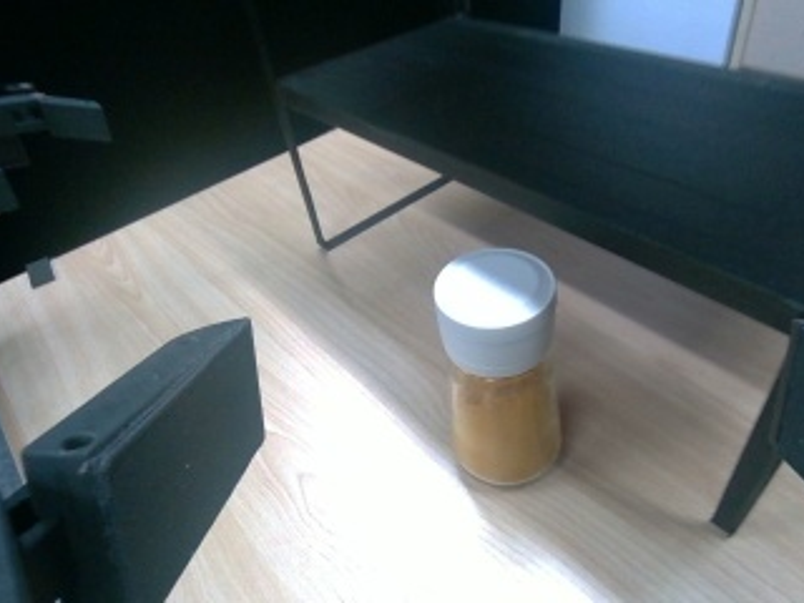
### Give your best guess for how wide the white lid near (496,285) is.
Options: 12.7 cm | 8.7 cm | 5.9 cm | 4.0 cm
5.9 cm

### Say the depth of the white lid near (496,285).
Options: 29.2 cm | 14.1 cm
29.2 cm

